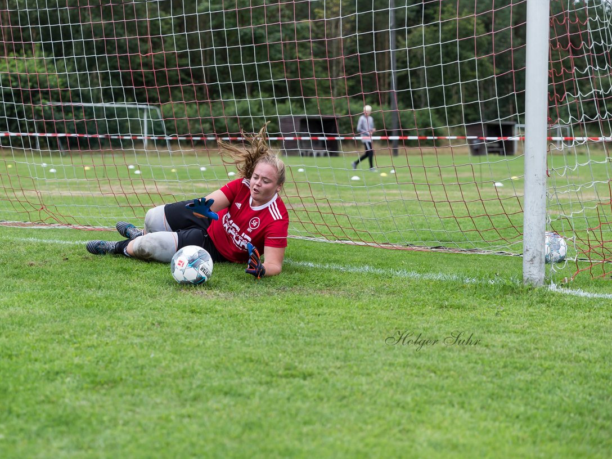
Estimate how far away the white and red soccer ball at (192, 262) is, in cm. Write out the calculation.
Edges: (170, 265), (213, 265)
Actual span ~ 27.7 cm
Span in the image = 213 - 170 = 43 px
Focal length ~ 1350 px
Distance = focal length * actual span / span in the image = 1350 * 27.7 / 43 = 869.7 cm
